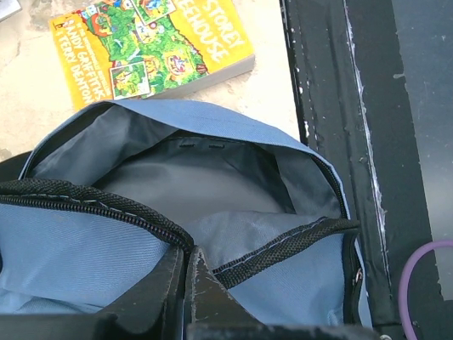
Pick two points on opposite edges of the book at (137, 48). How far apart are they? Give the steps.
Physical span: about 19.5 cm
Opposite edges: (64, 71), (238, 17)
Span in the image = sqrt((238 - 64)^2 + (71 - 17)^2) = 182 px
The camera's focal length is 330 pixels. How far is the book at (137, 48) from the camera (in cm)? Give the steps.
Distance = focal length * physical span / span in the image = 330 * 19.5 / 182 = 35.4 cm
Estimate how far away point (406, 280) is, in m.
0.288
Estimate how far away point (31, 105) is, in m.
0.378
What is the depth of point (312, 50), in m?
0.363
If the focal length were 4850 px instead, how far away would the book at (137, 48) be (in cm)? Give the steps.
Distance = focal length * physical span / span in the image = 4850 * 19.5 / 182 = 519.6 cm
